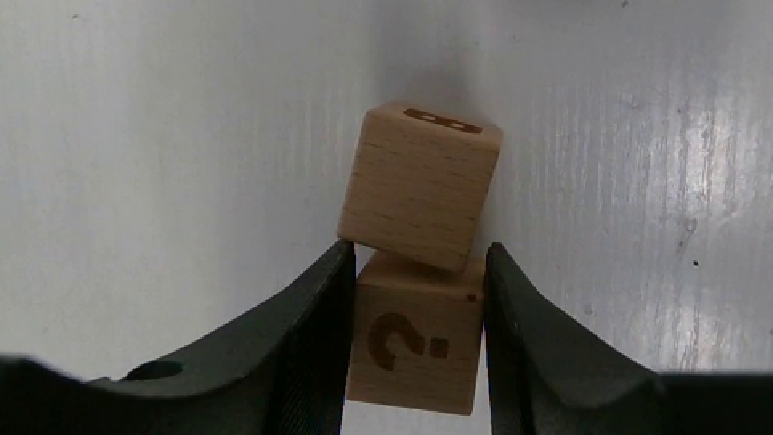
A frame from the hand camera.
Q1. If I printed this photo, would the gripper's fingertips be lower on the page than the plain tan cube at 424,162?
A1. Yes.

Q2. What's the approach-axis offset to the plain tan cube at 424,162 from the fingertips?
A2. Ignoring sideways offset, the plain tan cube at 424,162 is ahead of the fingertips along the gripper's pointing direction by 0.3 inches.

